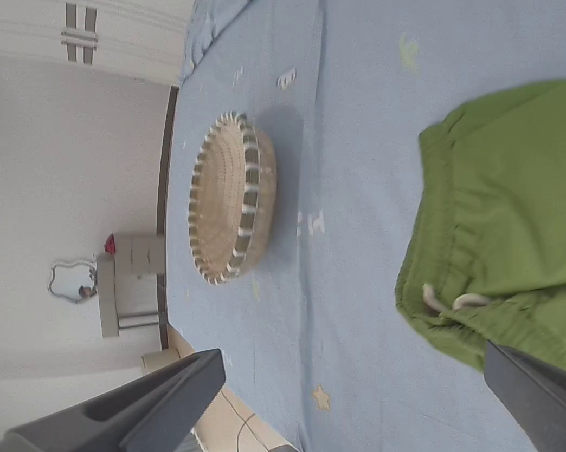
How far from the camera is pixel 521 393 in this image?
53 mm

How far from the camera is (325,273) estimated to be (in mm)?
344

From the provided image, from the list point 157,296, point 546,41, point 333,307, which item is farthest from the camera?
point 157,296

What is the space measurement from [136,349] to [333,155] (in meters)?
3.552

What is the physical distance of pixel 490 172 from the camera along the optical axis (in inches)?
6.62

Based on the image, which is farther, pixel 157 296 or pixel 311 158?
pixel 157 296

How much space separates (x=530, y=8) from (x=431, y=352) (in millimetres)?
326

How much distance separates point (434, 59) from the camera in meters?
0.220

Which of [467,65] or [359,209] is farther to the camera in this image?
[359,209]

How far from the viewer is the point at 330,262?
33.6 cm

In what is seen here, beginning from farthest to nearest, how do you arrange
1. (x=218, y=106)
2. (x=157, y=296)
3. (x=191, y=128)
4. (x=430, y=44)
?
(x=157, y=296) > (x=191, y=128) > (x=218, y=106) > (x=430, y=44)

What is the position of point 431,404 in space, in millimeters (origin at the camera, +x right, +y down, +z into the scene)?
(135, 176, 218)

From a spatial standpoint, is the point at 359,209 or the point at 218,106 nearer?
the point at 359,209

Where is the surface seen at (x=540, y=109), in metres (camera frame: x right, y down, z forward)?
(0.176, -0.083, 0.134)

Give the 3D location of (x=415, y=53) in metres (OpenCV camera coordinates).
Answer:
(0.129, -0.179, 0.237)

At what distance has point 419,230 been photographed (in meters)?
0.218

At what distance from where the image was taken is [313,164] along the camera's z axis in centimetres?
36.2

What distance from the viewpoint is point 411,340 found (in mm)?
242

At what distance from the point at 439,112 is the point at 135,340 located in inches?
143.32

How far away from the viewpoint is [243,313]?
1.743 feet

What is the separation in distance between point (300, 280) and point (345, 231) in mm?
98

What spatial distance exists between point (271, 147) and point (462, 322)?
32.9 cm

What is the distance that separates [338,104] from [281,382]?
426 mm
